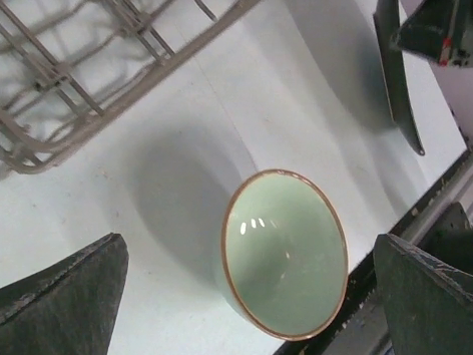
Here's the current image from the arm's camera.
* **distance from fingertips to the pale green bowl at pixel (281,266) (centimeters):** 20.5
